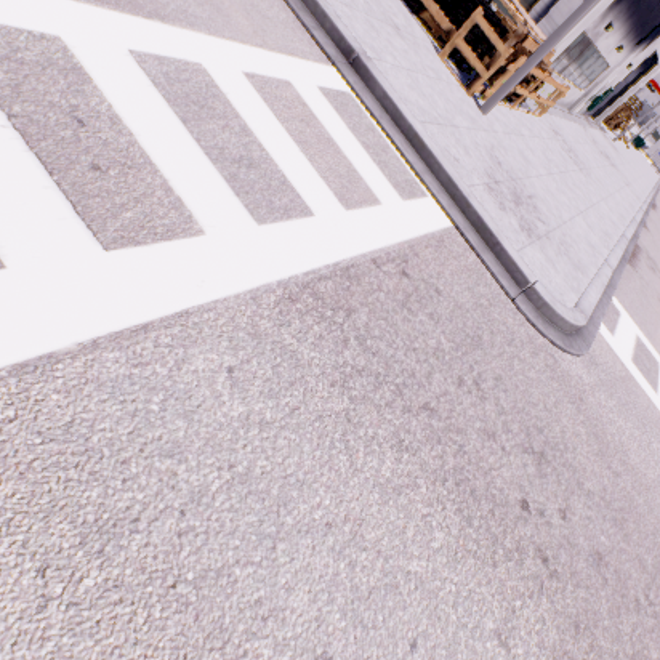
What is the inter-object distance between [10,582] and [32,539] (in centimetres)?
18

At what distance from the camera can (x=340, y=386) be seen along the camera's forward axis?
3.92 meters

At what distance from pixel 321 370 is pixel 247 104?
3.11m

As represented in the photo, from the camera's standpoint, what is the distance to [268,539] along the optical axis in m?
2.85

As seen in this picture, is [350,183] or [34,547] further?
[350,183]

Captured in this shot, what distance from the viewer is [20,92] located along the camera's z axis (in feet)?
12.0

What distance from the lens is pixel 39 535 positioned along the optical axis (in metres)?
2.25

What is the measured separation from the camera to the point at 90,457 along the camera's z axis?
2558 millimetres

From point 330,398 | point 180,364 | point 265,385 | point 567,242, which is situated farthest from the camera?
point 567,242

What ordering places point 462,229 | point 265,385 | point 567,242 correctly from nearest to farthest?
point 265,385 → point 462,229 → point 567,242

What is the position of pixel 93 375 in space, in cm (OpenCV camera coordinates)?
(-122, 25, 281)

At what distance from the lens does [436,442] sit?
4.26 metres

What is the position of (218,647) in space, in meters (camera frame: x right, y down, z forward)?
(-0.52, 1.50, 2.39)

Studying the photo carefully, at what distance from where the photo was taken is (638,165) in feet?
129

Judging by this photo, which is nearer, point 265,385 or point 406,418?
point 265,385

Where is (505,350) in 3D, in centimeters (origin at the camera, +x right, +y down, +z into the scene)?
(218, 26, 613)

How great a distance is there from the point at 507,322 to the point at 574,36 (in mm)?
14182

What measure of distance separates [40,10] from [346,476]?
164 inches

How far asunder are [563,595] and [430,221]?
4.64 m

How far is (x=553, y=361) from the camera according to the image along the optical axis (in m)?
6.91

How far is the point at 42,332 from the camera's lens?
9.13 ft

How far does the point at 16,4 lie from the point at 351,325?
11.1 ft

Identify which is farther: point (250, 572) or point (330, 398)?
point (330, 398)
